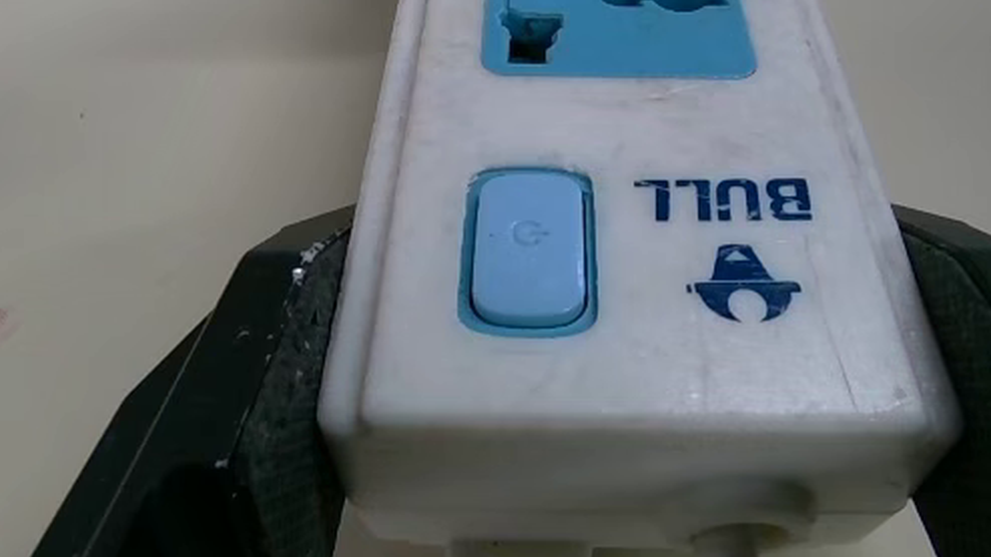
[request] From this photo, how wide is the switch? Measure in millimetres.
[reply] 10mm
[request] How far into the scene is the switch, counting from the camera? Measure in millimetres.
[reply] 77mm
